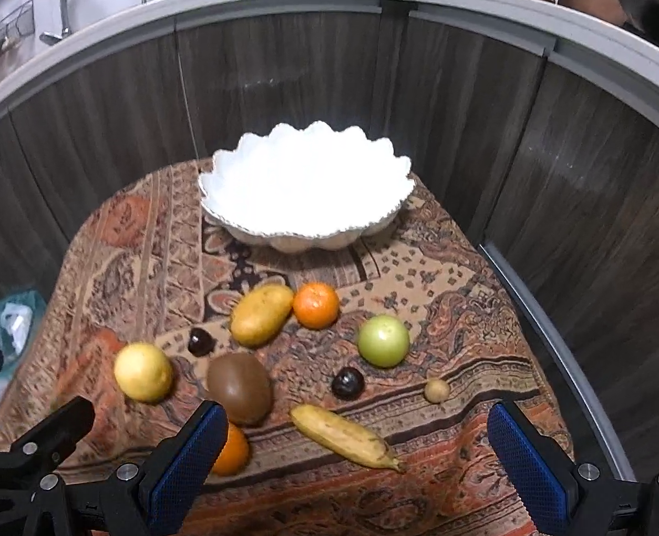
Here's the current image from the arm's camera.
depth to pixel (553, 519): 0.05 m.
pixel (435, 66)/pixel (485, 313) closer to camera: Pixel (485, 313).
d(pixel (485, 313), pixel (553, 519)): 0.31 m.
